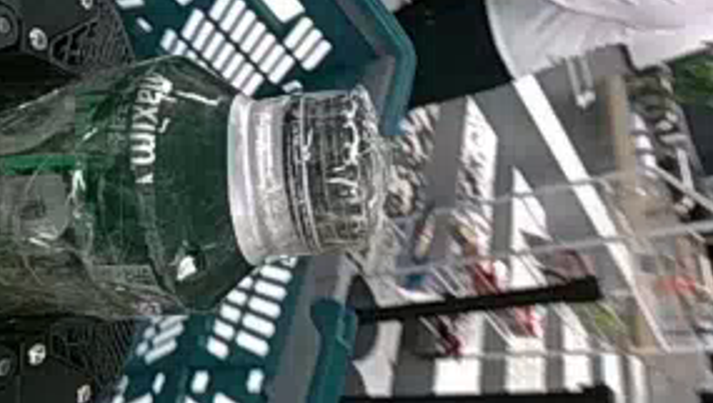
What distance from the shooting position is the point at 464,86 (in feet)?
5.004

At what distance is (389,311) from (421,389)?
60.6 cm

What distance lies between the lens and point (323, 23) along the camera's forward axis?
1.561 feet

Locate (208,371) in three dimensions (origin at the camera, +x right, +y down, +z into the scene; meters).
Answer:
(-0.101, 0.116, 0.369)

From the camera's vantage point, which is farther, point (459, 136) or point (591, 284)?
point (459, 136)

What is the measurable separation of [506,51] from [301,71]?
40.01 inches

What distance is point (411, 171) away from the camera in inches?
108.81

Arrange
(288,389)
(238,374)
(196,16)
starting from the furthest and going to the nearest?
(196,16), (238,374), (288,389)

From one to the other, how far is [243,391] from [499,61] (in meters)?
1.282

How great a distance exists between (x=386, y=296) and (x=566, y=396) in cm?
88.1

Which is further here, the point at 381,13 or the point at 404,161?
the point at 404,161

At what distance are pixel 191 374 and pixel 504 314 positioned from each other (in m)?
1.905

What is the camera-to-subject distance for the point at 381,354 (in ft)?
7.036

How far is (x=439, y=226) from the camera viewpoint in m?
2.057

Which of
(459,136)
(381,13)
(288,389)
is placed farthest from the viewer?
(459,136)

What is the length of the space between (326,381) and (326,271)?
74 mm

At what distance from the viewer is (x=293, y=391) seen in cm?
30.6

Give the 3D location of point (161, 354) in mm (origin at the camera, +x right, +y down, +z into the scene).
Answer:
(-149, 116, 408)

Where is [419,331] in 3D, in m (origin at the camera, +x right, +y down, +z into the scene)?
(0.263, 0.552, 2.330)

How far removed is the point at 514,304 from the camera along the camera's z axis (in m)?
1.639

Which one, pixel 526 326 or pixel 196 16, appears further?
pixel 526 326

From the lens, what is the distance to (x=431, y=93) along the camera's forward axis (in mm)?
1563

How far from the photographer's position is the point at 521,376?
3.151m
